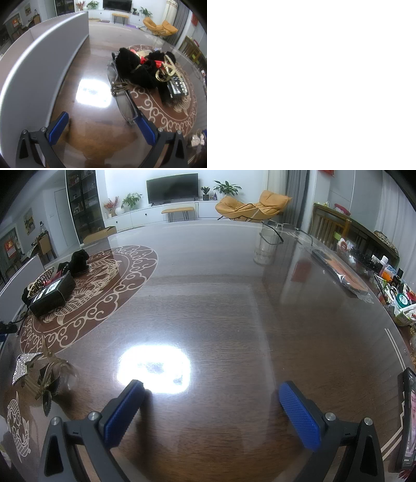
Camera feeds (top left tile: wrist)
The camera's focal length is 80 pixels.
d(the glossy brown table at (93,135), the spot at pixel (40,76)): 11 centimeters.
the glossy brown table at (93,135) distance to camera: 10 centimeters.
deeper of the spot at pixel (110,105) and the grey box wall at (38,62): The spot at pixel (110,105).
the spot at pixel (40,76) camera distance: 8 centimeters.
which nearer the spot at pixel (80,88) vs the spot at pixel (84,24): The spot at pixel (80,88).
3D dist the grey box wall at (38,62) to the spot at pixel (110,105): 12 centimeters.
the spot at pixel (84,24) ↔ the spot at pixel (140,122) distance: 28 centimeters.
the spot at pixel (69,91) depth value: 14 centimeters.
